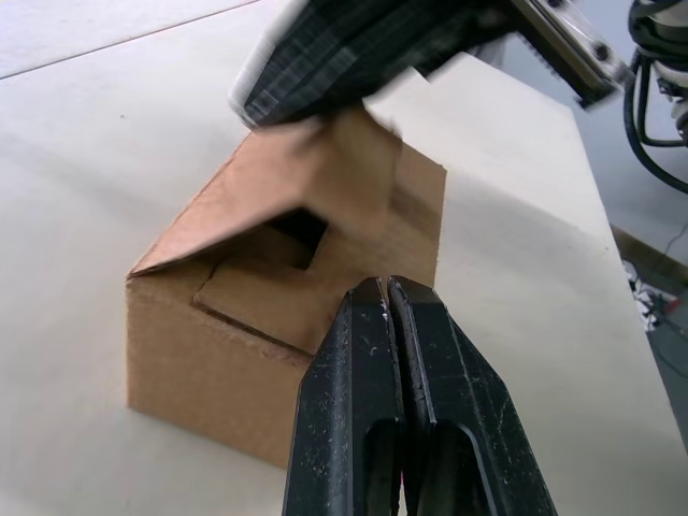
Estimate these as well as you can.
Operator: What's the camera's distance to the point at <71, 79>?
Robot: ~0.225 m
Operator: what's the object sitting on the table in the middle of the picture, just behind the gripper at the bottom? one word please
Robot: box
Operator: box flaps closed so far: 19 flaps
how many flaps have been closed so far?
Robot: 19 flaps have been closed so far.
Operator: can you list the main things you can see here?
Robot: there's a cardboard box on a white table, two black robot grippers, and some cables off to the right.
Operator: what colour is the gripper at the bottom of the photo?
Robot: it's black.
